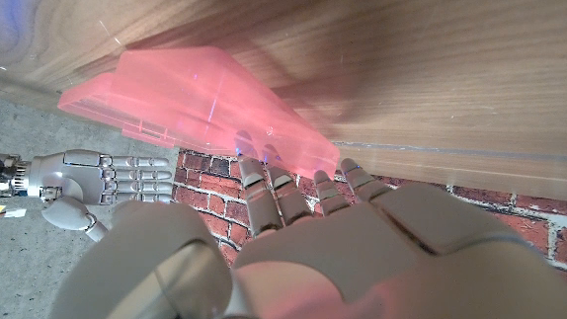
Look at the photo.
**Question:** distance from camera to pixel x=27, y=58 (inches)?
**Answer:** About 9.0 inches

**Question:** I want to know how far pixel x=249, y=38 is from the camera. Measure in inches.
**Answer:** About 4.8 inches

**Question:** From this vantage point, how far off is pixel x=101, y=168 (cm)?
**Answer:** About 37.1 centimetres

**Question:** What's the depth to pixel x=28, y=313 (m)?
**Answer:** About 0.653 metres

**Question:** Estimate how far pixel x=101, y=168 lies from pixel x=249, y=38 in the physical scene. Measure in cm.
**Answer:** About 39.8 centimetres

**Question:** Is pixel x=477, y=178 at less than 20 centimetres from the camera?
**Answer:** No

